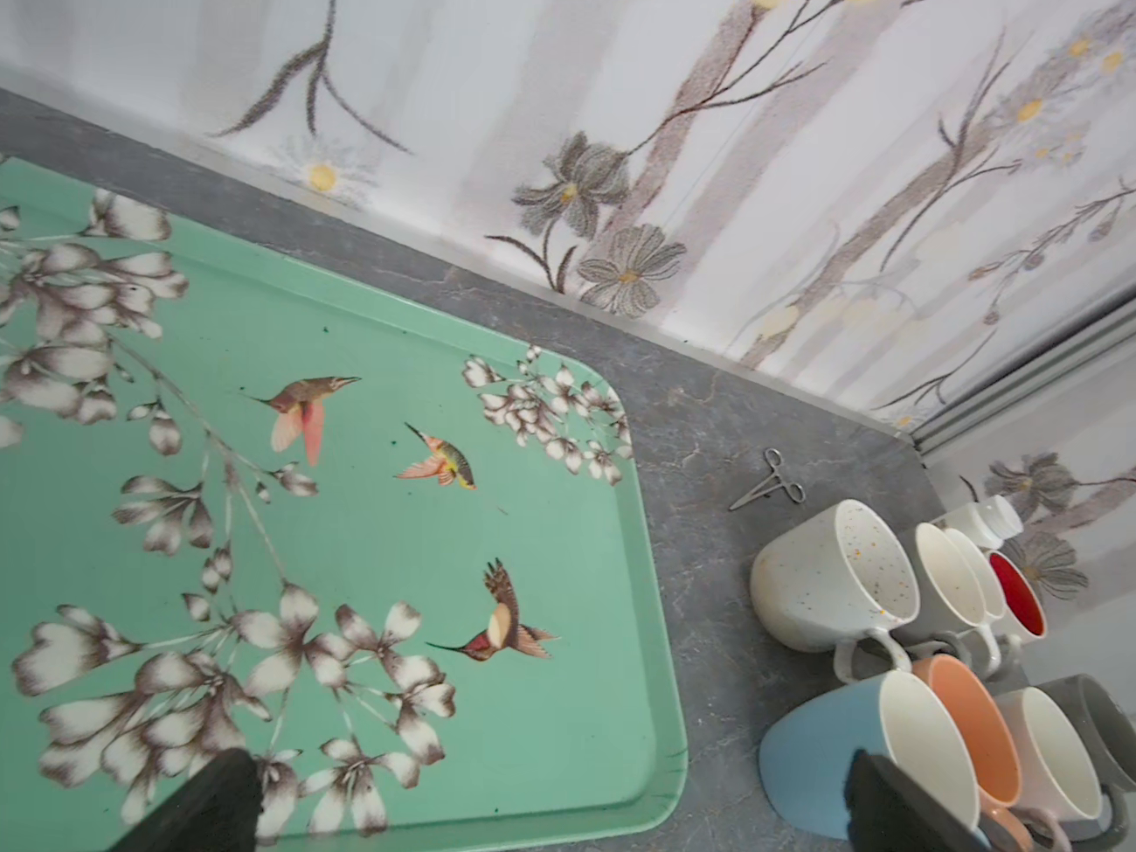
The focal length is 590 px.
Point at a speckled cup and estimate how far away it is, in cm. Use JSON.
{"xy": [833, 585], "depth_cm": 41.2}
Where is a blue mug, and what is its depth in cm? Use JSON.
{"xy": [920, 748], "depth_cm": 36.6}
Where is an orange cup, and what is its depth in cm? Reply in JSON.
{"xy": [950, 679], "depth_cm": 42.1}
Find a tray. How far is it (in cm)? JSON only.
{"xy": [41, 424], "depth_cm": 26.3}
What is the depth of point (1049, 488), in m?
0.77
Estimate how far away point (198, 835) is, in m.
0.08
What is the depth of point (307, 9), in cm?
37.4
